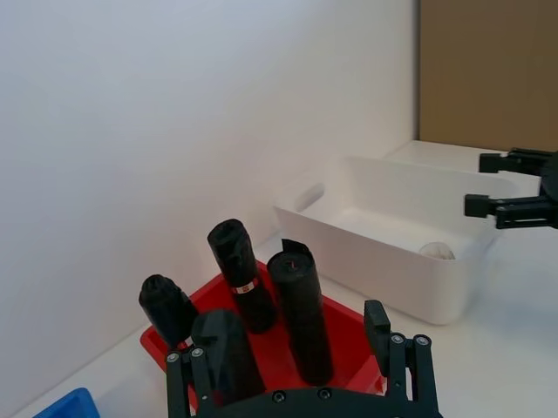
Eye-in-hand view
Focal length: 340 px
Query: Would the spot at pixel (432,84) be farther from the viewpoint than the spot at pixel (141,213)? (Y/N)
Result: Y.
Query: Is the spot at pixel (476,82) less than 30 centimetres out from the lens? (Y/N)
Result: N.
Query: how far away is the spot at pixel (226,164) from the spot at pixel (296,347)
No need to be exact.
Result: Approximately 31 centimetres.
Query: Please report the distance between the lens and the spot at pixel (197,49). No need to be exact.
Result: Approximately 47 centimetres.
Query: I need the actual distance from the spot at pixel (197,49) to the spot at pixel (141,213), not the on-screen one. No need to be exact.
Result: Approximately 24 centimetres.
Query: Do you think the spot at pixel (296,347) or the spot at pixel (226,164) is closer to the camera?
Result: The spot at pixel (296,347).
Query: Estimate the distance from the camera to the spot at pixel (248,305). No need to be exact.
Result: Approximately 42 centimetres.
